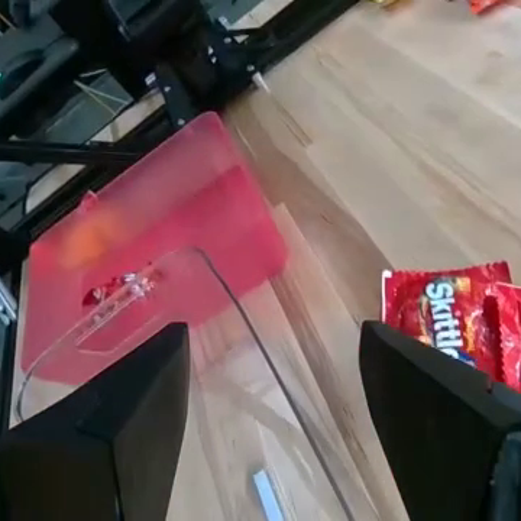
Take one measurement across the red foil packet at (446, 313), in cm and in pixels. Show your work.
Physical size ≈ 6.1 cm
Endpoints: (382, 305), (492, 319)
Size in the image = √((492 − 382)² + (319 − 305)²) = 111 px
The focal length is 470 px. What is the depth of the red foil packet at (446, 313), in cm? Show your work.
Depth = focal length × physical size ÷ size in the image = 470 × 6.1 ÷ 111 = 25.8 cm
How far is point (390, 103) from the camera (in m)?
0.437
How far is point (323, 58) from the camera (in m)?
0.538
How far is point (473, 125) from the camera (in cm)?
37.2
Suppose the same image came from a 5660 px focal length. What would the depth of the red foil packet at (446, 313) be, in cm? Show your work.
Depth = focal length × physical size ÷ size in the image = 5660 × 6.1 ÷ 111 = 311.0 cm
